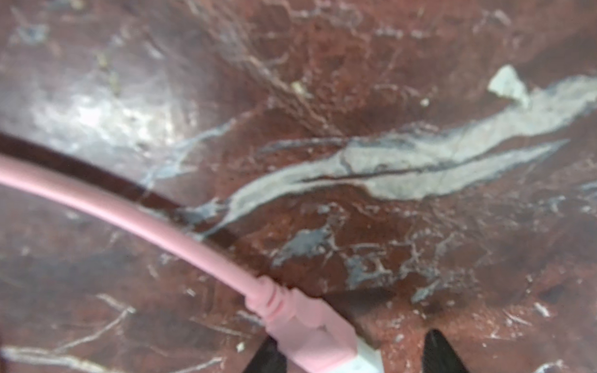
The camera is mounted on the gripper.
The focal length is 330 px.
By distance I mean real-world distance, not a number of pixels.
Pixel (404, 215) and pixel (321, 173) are 1 inch apart.
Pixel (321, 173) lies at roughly 3 inches from the camera.
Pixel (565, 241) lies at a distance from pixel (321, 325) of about 3 inches.
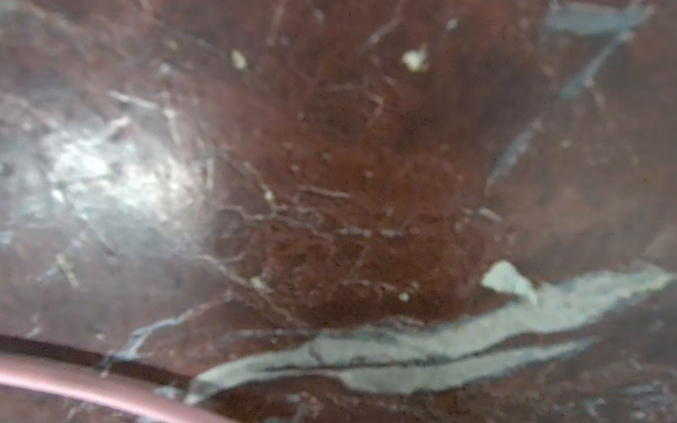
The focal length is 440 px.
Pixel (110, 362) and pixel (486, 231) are 3 inches apart.
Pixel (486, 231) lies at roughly 3 inches from the camera.
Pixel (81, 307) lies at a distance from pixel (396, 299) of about 2 inches.
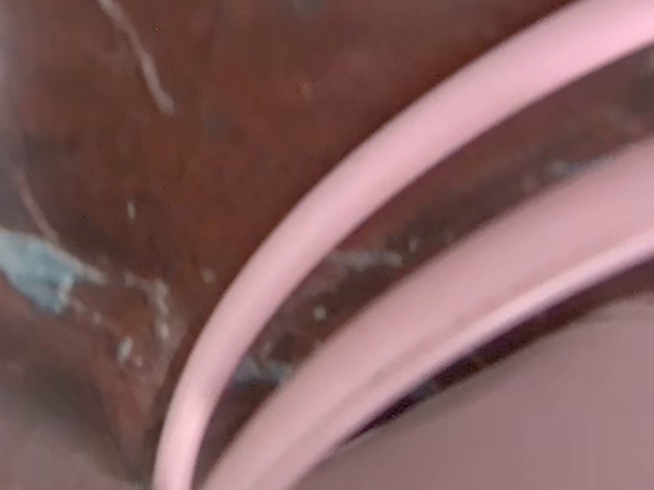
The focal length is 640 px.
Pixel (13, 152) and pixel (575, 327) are 3 inches apart.
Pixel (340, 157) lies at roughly 3 inches from the camera.
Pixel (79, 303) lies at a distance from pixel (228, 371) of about 1 inch.
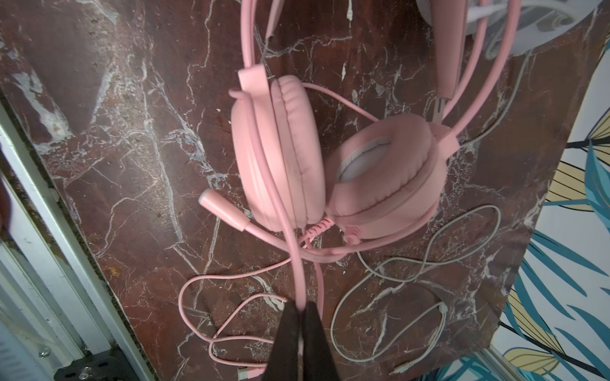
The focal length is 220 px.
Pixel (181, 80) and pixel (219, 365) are 15 inches apart.
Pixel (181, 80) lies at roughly 8 inches from the camera.
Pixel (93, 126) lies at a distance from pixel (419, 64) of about 14 inches.
